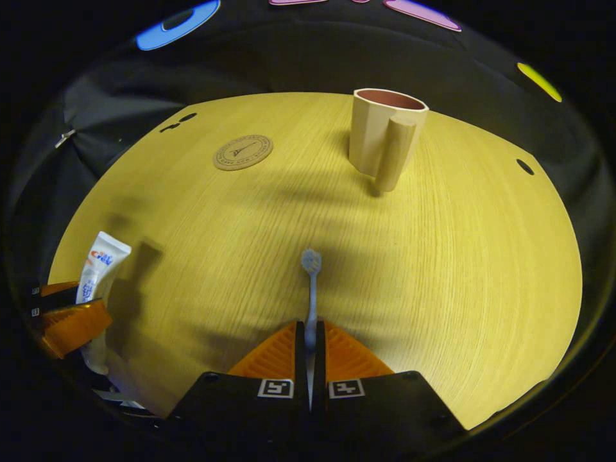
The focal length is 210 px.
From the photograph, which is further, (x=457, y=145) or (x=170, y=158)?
(x=170, y=158)

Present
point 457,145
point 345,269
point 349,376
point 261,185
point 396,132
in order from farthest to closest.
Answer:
1. point 457,145
2. point 261,185
3. point 345,269
4. point 396,132
5. point 349,376

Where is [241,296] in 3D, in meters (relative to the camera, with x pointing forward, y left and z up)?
(0.164, 0.058, -0.064)

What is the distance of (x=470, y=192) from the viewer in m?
0.207

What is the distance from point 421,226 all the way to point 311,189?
0.411ft

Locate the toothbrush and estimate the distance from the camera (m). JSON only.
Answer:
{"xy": [311, 288], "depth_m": 0.161}

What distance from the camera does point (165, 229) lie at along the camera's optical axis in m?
0.210

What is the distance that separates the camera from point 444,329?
5.12 inches

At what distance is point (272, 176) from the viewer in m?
0.240

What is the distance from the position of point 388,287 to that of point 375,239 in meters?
0.052

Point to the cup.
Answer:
(383, 131)

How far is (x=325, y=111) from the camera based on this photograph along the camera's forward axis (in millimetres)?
336

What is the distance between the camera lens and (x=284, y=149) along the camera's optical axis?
10.64 inches

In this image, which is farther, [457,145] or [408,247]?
[457,145]

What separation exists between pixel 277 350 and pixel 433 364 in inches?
5.28

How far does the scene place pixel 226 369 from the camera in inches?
4.96

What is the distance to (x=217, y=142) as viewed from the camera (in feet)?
0.995

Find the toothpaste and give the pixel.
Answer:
(99, 269)

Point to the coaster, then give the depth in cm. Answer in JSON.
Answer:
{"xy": [242, 152], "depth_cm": 27.4}

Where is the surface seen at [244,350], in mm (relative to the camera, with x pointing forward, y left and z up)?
(137, 53, -111)

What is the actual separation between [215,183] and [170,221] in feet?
0.266
